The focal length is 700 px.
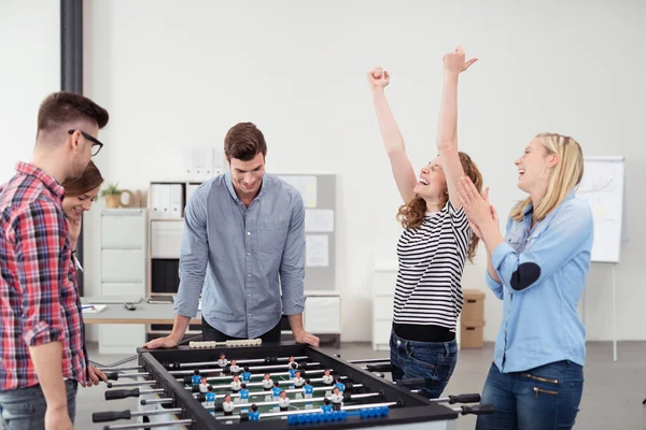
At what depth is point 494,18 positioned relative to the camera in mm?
7266

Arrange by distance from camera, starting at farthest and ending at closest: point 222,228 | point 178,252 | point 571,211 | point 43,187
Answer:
point 178,252
point 222,228
point 571,211
point 43,187

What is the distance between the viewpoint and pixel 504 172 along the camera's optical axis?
7.27 m

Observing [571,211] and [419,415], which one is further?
[571,211]

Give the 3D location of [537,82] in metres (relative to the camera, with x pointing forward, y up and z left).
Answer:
(7.31, 1.39, -2.24)

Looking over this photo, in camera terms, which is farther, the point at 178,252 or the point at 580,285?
the point at 178,252

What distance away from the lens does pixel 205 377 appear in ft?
7.80

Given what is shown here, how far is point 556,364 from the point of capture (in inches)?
85.7

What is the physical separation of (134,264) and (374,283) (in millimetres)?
2304

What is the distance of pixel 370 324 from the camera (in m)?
7.23

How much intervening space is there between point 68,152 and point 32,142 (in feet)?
18.3

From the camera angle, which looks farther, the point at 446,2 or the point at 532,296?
the point at 446,2

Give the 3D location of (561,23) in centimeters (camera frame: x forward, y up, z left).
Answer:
(731, 201, -249)

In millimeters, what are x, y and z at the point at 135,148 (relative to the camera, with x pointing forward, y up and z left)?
(7098, 672, 1906)

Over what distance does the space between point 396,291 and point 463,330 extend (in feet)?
14.3

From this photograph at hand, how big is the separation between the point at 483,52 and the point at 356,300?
114 inches

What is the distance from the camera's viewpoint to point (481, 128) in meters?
7.27

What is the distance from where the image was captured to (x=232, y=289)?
308cm

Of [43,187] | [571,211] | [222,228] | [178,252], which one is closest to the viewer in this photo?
[43,187]

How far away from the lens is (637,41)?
7398 millimetres

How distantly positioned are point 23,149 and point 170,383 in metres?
5.59

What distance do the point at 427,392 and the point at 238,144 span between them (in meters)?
1.18

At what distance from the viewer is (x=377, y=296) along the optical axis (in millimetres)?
6703
